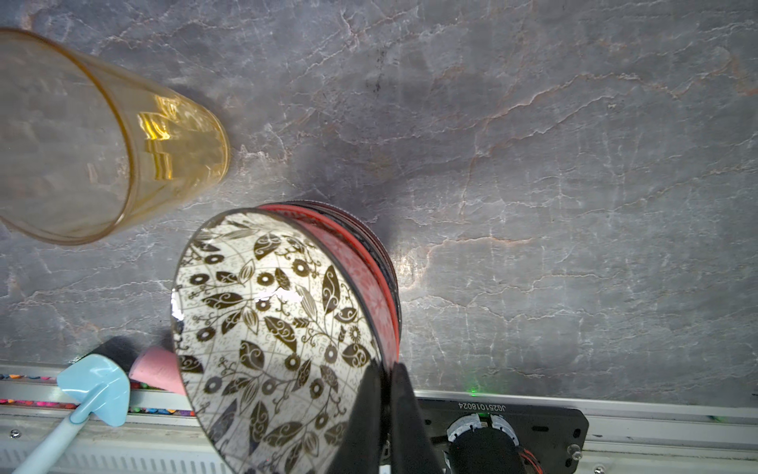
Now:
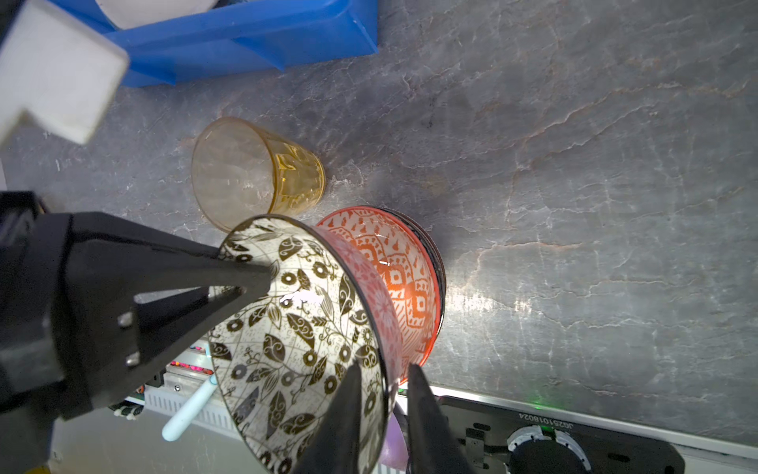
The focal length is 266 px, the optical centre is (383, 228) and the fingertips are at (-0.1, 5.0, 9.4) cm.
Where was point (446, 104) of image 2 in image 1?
[399, 62]
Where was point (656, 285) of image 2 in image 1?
[588, 278]
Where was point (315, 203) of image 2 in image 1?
[216, 182]
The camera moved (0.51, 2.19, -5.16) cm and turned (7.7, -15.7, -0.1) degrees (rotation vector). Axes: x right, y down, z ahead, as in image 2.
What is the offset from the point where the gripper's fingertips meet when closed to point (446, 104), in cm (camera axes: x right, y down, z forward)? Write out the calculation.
Same point in image 1: (399, 62)
Lens distortion: small
With the camera's turn undone = (399, 62) rotated by (-7.7, 15.7, 0.1) degrees = (472, 101)
Disparity in x = 472 − 446 = 26 px
Pixels from centre = 472 − 383 = 89 px
Depth = (focal length × move right − pixels from centre × move ahead) / disparity = (266 × 0.51 − 89 × (-5.16)) / 26 = (135.66 − (-459.24)) / 26 = 594.9 / 26 = 22.9 cm
Right of the camera ≈ 5.4 cm
Down from the camera ≈ -10.0 cm
From the fingertips = (right, down, depth) − fingertips = (5.4, -10.0, 22.9) − (-0.1, 5.0, 9.4) = (5.5, -15.0, 13.5) cm
Is that point where the fingertips would close? no
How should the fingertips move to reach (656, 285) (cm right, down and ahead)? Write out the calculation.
Same point in image 1: (588, 278)
Lens distortion: small
With the camera's turn undone = (588, 278) rotated by (-7.7, 15.7, 0.1) degrees = (755, 341)
Disparity in x = 755 − 656 = 99 px
Pixels from centre = 755 − 383 = 372 px
Depth = (focal length × move right − pixels from centre × move ahead) / disparity = (266 × 0.51 − 372 × (-5.16)) / 99 = (135.66 − (-1919.52)) / 99 = 2055.18 / 99 = 20.8 cm
Right of the camera ≈ 21.4 cm
Down from the camera ≈ 4.2 cm
From the fingertips = (right, down, depth) − fingertips = (21.4, 4.2, 20.8) − (-0.1, 5.0, 9.4) = (21.5, -0.8, 11.4) cm
Is that point where the fingertips would close? no
